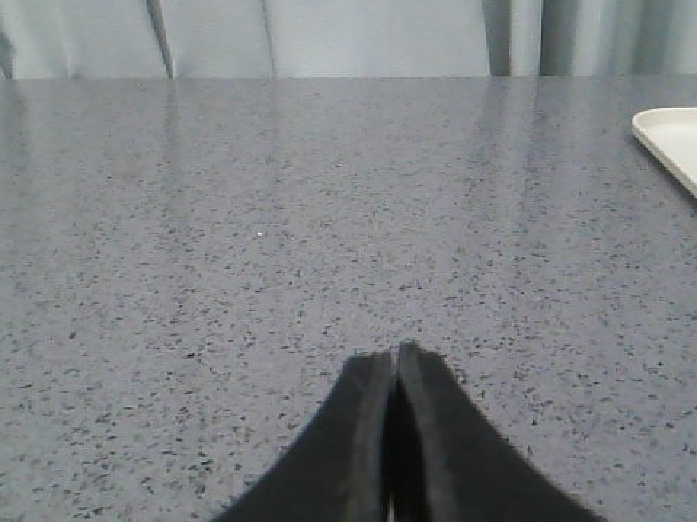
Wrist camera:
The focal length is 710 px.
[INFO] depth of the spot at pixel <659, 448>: 20.7 cm
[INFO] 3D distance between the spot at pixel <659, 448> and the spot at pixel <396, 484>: 13.2 cm
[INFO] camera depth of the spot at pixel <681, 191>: 37.3 cm
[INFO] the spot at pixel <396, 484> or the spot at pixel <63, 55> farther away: the spot at pixel <63, 55>
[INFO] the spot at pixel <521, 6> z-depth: 59.6 cm
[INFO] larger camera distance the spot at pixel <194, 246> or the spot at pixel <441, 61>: the spot at pixel <441, 61>
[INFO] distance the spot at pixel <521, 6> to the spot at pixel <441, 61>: 8.1 cm
